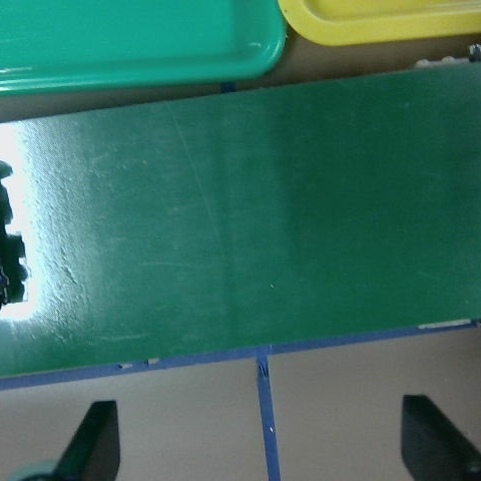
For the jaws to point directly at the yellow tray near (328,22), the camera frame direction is up.
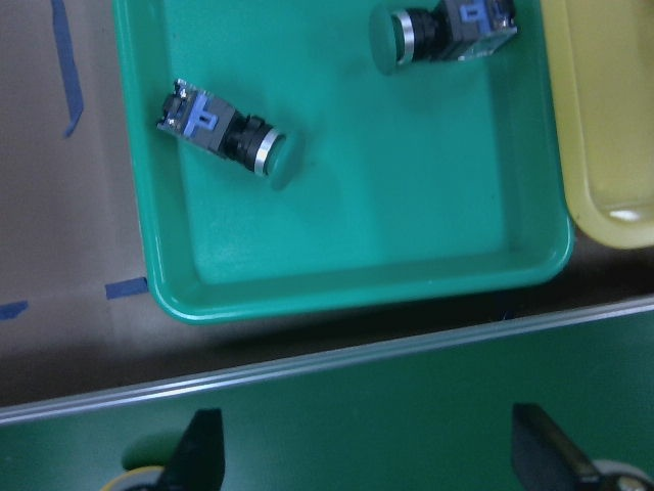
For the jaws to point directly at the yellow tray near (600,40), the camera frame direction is up.
